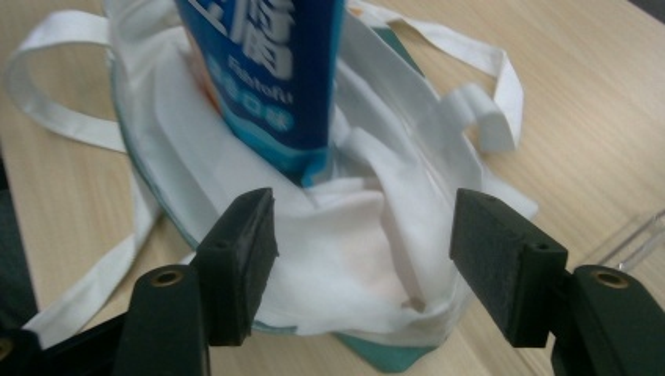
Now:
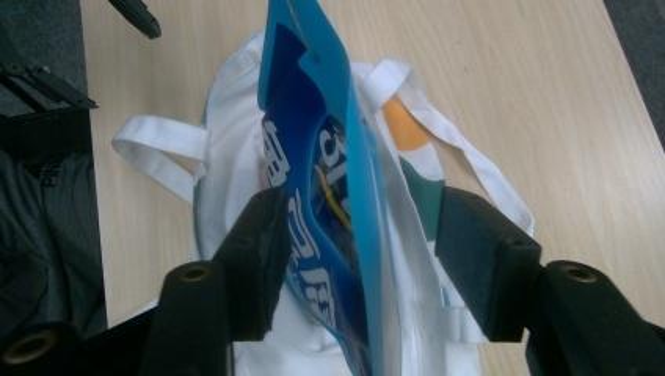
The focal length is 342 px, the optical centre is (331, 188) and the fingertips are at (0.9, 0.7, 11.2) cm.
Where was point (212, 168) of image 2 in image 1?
[128, 70]
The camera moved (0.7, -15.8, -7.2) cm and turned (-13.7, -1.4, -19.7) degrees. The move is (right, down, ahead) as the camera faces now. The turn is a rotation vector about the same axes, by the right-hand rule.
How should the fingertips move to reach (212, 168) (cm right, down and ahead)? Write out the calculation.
In image 1: (128, 70)
Lens distortion: small
Corrected for the turn = (128, 70) rotated by (13.7, 1.4, 19.7) degrees = (183, -101)
Disparity in y = -101 - 168 = -269 px
Pixels from centre = -101 - 188 = -289 px
Depth = (focal length × move down - pixels from centre × move ahead) / disparity = (342 × (-15.8) - (-289) × (-7.2)) / (-269) = (-5403.6 - 2080.8) / (-269) = -7484.4 / (-269) = 27.8 cm
Right of the camera = (x - centre x) × depth / focal length = (212 - 331) × 27.8 / 342 = -9.7 cm
Down from the camera = (y - centre y) × depth / focal length = (168 - 188) × 27.8 / 342 = -1.6 cm
Offset = (right, down, depth) - fingertips = (-9.7, -1.6, 27.8) - (0.9, 0.7, 11.2) = (-10.6, -2.3, 16.6) cm
Between the fingers? no
